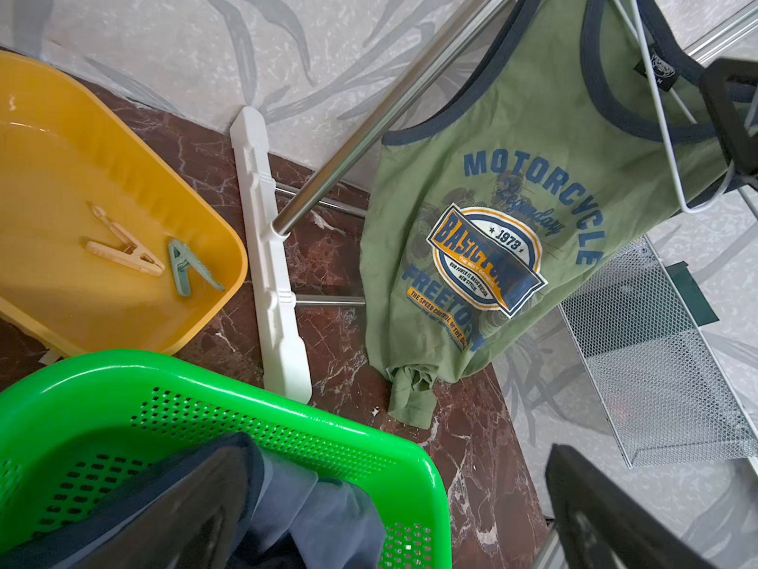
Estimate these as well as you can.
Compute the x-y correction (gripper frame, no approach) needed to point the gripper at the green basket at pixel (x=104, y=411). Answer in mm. left: 204 / down: 88
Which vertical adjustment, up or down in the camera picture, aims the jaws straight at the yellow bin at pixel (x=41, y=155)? up
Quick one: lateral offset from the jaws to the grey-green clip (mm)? left: 218
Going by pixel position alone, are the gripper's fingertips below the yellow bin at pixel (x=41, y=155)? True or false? True.
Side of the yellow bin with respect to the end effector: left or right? left
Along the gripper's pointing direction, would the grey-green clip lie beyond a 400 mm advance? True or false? False.
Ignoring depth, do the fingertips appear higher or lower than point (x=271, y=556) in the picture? Higher.
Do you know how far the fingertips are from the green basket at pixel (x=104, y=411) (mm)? 243
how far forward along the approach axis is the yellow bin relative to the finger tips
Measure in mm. 244
